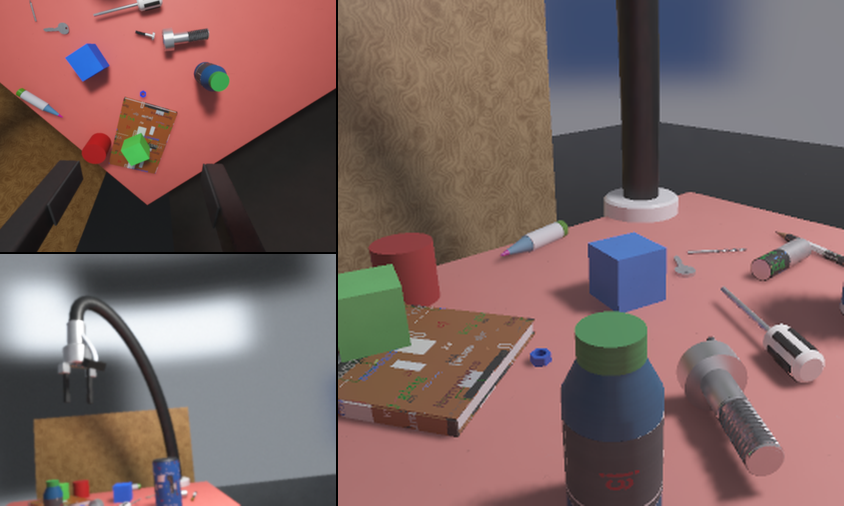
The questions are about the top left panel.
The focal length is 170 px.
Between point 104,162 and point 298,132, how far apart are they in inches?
22.46

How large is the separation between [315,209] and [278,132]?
25.9cm

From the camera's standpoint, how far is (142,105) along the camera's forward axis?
0.371 metres

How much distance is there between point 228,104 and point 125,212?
166.0cm

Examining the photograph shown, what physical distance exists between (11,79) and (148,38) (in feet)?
0.952

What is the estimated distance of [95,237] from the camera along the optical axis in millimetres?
1816

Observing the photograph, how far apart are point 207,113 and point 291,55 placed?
20.5cm

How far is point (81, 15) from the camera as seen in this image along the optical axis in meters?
0.303

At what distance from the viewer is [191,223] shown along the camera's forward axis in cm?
54.4

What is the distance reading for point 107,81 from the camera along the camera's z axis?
0.356m

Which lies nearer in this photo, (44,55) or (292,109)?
(44,55)

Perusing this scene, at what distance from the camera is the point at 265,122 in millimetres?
423

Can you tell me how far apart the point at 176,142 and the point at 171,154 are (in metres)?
0.038

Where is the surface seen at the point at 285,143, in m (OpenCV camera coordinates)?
(0.356, 0.052, 0.539)

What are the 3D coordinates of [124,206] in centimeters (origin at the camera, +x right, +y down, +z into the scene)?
(-41.2, 76.7, 165.5)

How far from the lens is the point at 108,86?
14.21 inches

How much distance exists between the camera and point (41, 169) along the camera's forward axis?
0.665m

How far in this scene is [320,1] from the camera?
1.055 ft

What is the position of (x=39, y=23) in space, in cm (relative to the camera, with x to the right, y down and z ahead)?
(-23.4, -18.6, 30.4)
